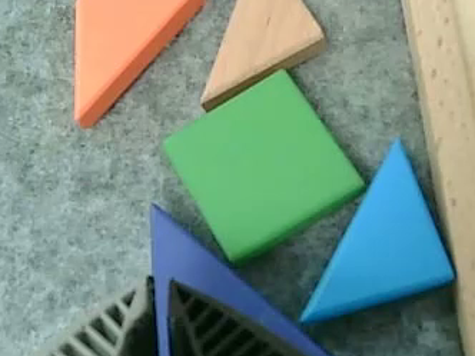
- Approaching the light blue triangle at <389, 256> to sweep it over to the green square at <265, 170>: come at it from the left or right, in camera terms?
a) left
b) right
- b
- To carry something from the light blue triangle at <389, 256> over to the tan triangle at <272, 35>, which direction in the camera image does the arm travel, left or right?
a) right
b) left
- b
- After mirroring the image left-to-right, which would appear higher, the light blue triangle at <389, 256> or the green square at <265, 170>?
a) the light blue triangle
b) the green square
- b
